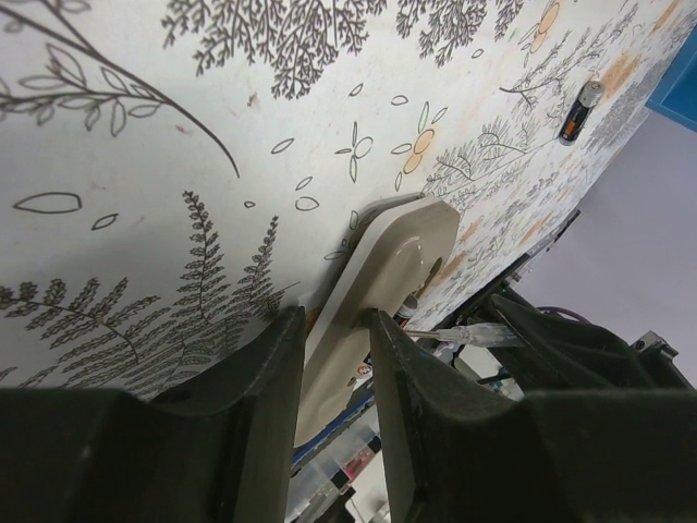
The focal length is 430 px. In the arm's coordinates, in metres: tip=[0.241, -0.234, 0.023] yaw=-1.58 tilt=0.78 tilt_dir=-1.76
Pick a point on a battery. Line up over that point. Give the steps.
Battery: at (591, 93)
Spot straight below the gripper: (336, 317)
Offset right in the picture ≈ 0.187 m
Offset up in the picture ≈ -0.003 m
Picture right, in the arm's axes = (cos(yaw), sin(yaw)) = (cos(-1.58), sin(-1.58)) = (-0.009, -1.000)
Picture up, in the arm's axes = (-sin(yaw), cos(yaw)) = (1.000, -0.009)
Move = offset right × picture right + offset up × picture up = 0.187 × (-0.009, -1.000) + (-0.003) × (1.000, -0.009) = (-0.005, -0.187) m
Target = tip + move = (0.241, -0.234) + (-0.005, -0.187) = (0.236, -0.421) m
Distance to move = √((-0.005)² + (-0.187)²) = 0.187 m
Already lined up (within 0.02 m)? 0.187 ≥ 0.02, so no
